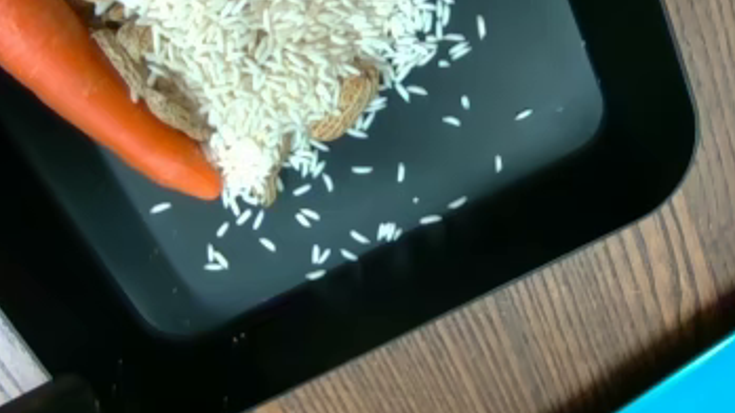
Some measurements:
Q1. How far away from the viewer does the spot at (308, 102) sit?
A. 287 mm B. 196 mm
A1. B. 196 mm

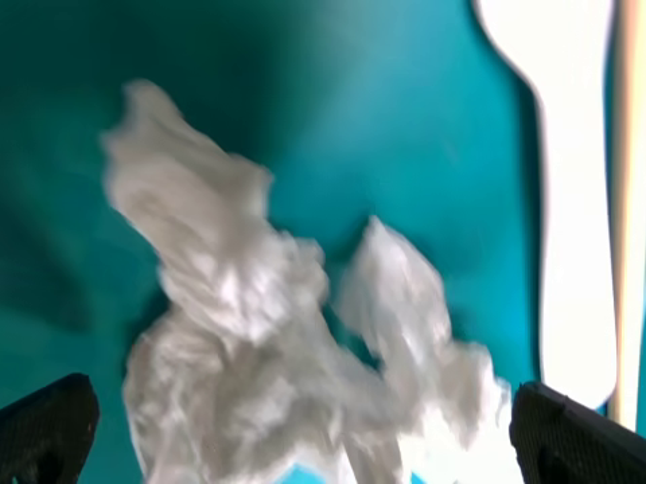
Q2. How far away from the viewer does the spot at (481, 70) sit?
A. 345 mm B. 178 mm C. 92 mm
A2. C. 92 mm

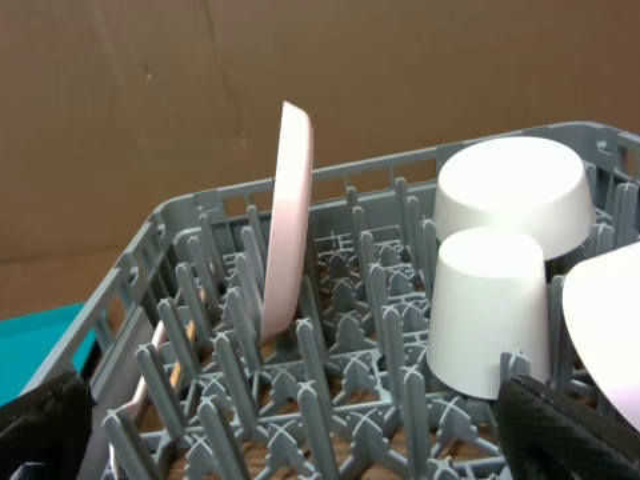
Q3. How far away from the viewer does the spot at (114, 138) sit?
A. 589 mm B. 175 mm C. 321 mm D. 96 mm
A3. A. 589 mm

